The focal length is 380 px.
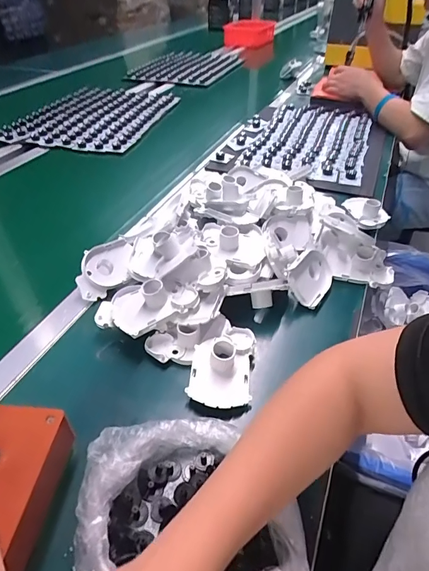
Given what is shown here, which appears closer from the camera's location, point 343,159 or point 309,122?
point 343,159

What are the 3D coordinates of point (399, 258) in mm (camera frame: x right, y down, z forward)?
(402, -58, 834)

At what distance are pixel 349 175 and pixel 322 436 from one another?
631 millimetres

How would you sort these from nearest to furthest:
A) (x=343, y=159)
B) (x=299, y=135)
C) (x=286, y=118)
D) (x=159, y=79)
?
1. (x=343, y=159)
2. (x=299, y=135)
3. (x=286, y=118)
4. (x=159, y=79)

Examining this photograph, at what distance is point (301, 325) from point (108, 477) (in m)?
0.302

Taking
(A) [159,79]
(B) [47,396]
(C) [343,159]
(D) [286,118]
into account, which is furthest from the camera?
(A) [159,79]

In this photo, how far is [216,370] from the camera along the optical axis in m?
0.432

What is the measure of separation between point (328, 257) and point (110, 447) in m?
0.392

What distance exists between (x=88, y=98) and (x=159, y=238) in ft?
2.712

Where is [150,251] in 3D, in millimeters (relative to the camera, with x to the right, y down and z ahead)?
(-94, -50, 563)

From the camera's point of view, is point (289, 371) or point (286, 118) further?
point (286, 118)

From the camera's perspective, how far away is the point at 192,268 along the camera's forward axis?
491 millimetres

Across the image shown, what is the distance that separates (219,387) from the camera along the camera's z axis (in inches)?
16.35

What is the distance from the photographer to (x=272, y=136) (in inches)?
36.49

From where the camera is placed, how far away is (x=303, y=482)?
293 mm

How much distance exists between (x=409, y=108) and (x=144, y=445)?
954 mm

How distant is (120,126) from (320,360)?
0.869 m

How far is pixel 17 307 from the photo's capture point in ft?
3.380

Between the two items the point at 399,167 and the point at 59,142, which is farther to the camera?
the point at 399,167

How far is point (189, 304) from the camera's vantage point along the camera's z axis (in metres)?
0.458

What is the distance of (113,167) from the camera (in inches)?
36.81

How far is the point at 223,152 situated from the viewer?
851 mm

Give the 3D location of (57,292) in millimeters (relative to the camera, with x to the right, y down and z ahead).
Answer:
(-436, 18, 1061)
